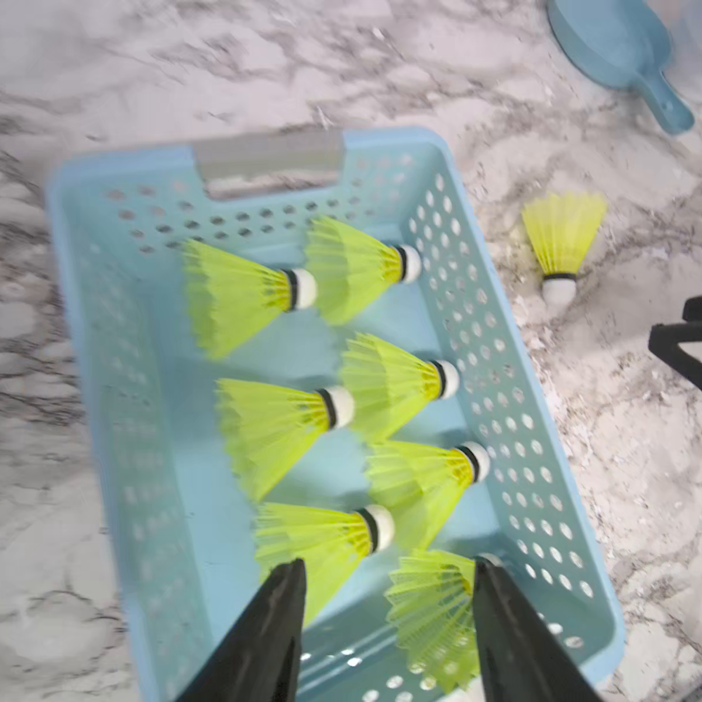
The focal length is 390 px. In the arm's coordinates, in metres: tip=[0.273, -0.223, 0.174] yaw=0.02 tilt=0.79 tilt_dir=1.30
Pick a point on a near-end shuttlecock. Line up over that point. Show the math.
Near-end shuttlecock: at (432, 613)
Going straight down, the gripper lands at: (319, 521)
Offset right in the picture ≈ 0.070 m
Offset up in the picture ≈ -0.050 m
Picture right, in the arm's axes = (cos(yaw), sin(yaw)) = (cos(0.02), sin(0.02)) = (1.000, 0.020)
Picture up, in the arm's axes = (-sin(yaw), cos(yaw)) = (-0.020, 1.000)
Move = offset right · picture right + offset up · picture up = 0.070 · (1.000, 0.020) + (-0.050) · (-0.020, 1.000) = (0.071, -0.049) m
New position = tip + move = (0.273, -0.223) + (0.071, -0.049) = (0.344, -0.272) m
Length of the move = √(0.071² + (-0.049)²) = 0.086 m
Lined up before moving (within 0.02 m)? 0.086 ≥ 0.02, so no
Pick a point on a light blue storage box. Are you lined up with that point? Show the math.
Light blue storage box: at (111, 341)
Going straight down, the gripper lands at: (319, 521)
Offset right in the picture ≈ -0.106 m
Offset up in the picture ≈ 0.083 m
Picture right, in the arm's axes = (cos(yaw), sin(yaw)) = (cos(0.02), sin(0.02)) = (1.000, 0.020)
Picture up, in the arm's axes = (-sin(yaw), cos(yaw)) = (-0.020, 1.000)
Move = offset right · picture right + offset up · picture up = -0.106 · (1.000, 0.020) + 0.083 · (-0.020, 1.000) = (-0.108, 0.081) m
New position = tip + move = (0.273, -0.223) + (-0.108, 0.081) = (0.165, -0.142) m
Length of the move = √((-0.108)² + 0.081²) = 0.135 m
Lined up (within 0.02 m)? 0.135 ≥ 0.02, so no
